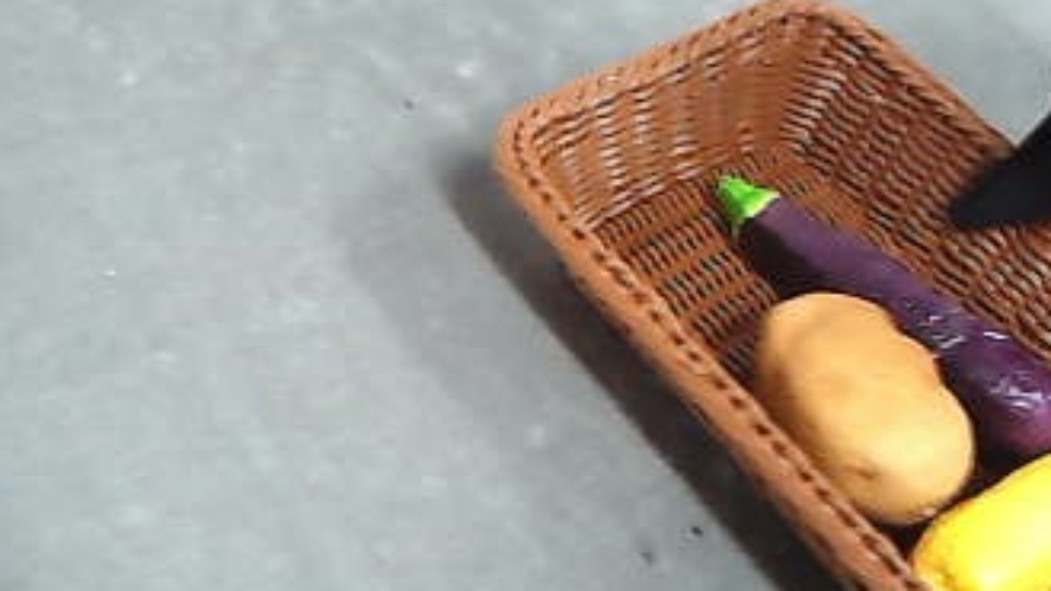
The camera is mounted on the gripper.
### The basket at column 662, row 151 is fixed in place; which horizontal direction should the potato be shifted to reach it?
left

### relative to the basket at column 662, row 151, is the potato down or up in the photo
down

